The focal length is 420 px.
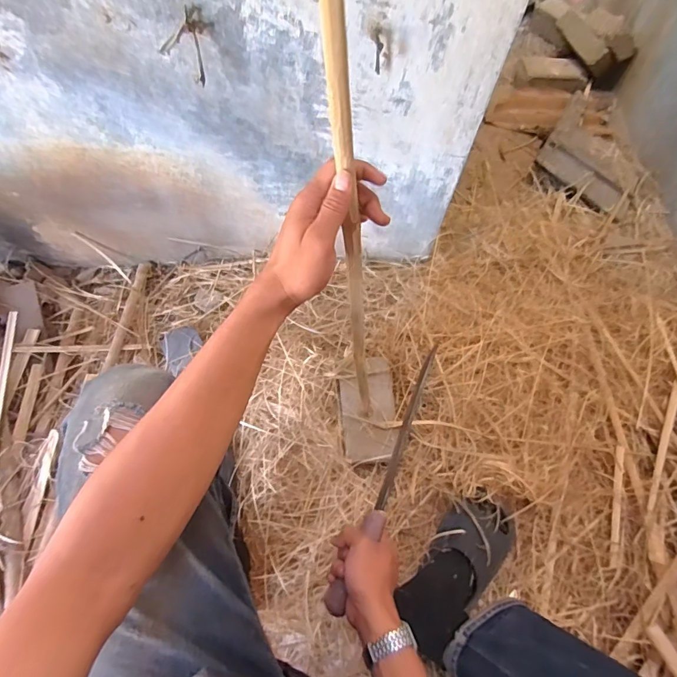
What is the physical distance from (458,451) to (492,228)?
617mm

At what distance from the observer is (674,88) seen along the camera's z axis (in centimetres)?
117.3

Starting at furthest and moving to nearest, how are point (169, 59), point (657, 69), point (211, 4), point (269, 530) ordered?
point (657, 69) > point (269, 530) > point (169, 59) > point (211, 4)

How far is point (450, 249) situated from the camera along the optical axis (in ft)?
3.476

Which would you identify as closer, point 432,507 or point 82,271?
point 432,507

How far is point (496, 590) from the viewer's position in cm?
74.6

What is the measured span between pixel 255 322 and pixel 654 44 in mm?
1605

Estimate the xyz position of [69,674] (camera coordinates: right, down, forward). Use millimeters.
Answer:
(-165, 207, 259)

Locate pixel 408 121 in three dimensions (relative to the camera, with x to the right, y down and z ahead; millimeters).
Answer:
(115, -356, 692)

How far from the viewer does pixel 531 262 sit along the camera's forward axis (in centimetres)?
104.9

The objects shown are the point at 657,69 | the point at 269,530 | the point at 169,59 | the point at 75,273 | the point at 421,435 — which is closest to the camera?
the point at 169,59

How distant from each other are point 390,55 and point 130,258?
76.0 cm

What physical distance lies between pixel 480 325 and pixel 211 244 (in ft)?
2.113

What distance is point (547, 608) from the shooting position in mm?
727

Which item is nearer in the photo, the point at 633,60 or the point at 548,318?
the point at 548,318

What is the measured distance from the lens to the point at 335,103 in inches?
11.71

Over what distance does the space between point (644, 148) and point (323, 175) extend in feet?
4.456

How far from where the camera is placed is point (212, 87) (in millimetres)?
637

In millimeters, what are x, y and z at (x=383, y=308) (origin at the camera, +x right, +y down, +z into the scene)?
(102, -67, 956)

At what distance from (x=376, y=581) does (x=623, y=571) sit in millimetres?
539

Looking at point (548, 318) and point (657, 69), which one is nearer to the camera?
point (548, 318)

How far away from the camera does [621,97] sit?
136.3 cm

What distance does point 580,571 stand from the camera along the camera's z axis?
74.9cm
